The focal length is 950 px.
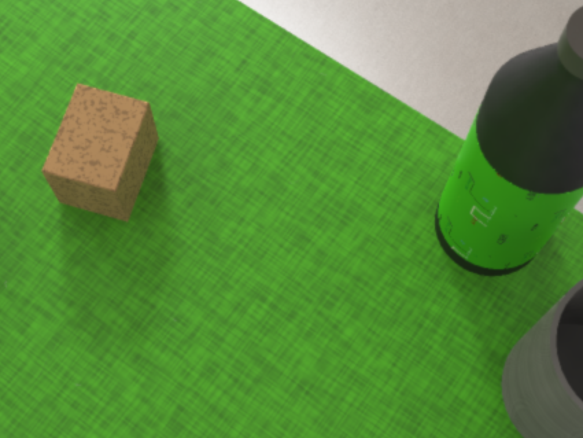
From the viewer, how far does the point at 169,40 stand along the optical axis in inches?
25.57

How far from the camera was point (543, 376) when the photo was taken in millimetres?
483

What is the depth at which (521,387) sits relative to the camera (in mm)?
524

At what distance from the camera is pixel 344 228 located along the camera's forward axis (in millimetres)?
602

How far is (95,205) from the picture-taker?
23.20 inches

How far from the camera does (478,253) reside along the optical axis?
1.847 feet

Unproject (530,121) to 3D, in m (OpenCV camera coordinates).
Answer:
(0.108, -0.044, 0.438)

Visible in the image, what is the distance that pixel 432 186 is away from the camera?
61.4 centimetres

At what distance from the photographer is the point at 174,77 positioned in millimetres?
639

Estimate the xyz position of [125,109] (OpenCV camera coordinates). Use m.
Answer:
(-0.100, -0.066, 0.574)

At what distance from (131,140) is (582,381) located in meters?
0.303

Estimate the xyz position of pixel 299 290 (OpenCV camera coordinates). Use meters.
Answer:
(0.005, 0.044, 0.587)

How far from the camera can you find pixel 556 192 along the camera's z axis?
1.538ft
